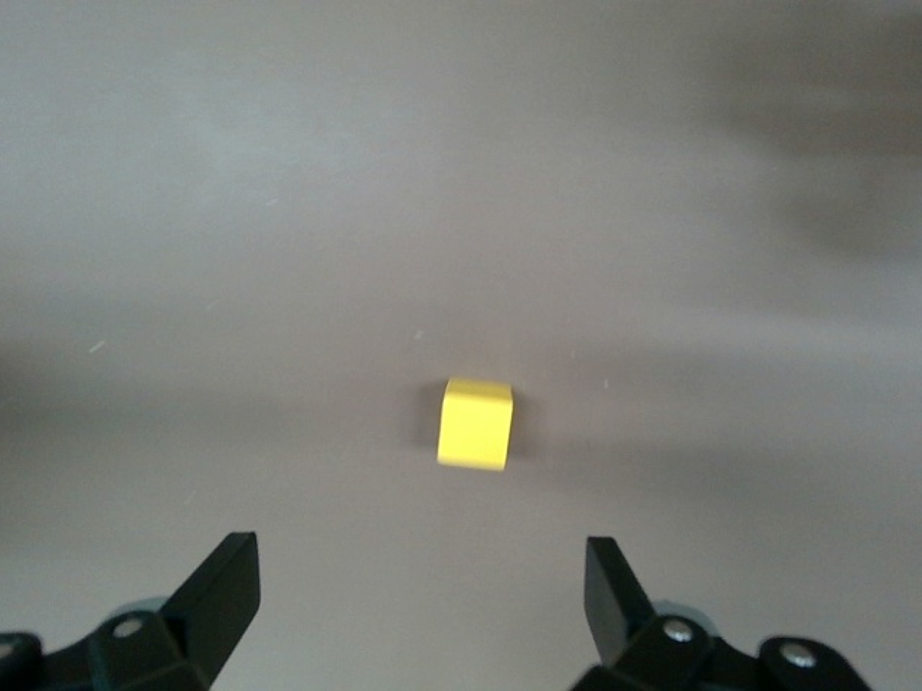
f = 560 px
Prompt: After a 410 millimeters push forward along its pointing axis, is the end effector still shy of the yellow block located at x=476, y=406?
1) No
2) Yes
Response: 1) No

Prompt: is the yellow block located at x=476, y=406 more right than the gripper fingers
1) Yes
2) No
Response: 1) Yes

